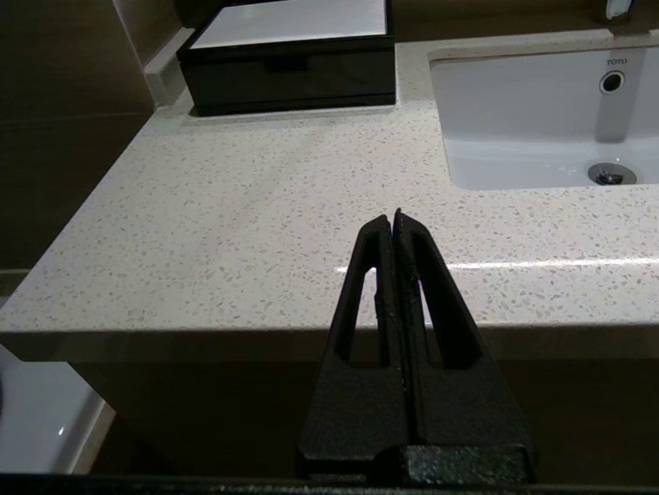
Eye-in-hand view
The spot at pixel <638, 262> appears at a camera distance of 10.7in.
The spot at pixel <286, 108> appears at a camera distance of 18.8in.
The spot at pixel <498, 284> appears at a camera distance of 10.8in.
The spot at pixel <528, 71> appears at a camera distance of 22.1in.
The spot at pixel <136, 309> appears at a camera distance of 11.9in.
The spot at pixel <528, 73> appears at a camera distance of 22.2in.
